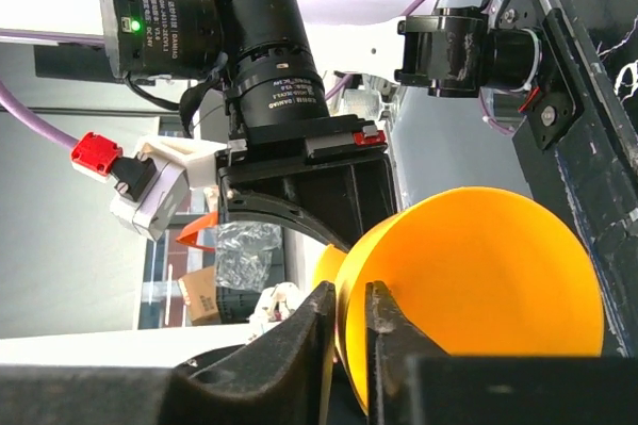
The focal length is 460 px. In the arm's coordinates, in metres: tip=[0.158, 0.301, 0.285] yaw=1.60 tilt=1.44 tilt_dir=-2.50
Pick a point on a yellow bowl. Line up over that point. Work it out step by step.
Yellow bowl: pixel (479, 262)
Where the gripper would land: (432, 285)
Offset right in the image ≈ 0.007 m
Offset up in the image ≈ 0.008 m
Image right, in the arm's axes = (cos(yaw), sin(yaw)) = (cos(1.60), sin(1.60)) = (-0.029, 1.000)
Image up, in the arm's axes = (-sin(yaw), cos(yaw)) = (-1.000, -0.029)
Move = offset right × image right + offset up × image up = 0.007 × (-0.029, 1.000) + 0.008 × (-1.000, -0.029) = (-0.008, 0.007) m
Target = tip + move = (0.158, 0.301) + (-0.008, 0.007) = (0.150, 0.308) m
Length of the move = √((-0.008)² + 0.007²) = 0.011 m
Lined up already (within 0.02 m)? 0.011 < 0.02, so yes
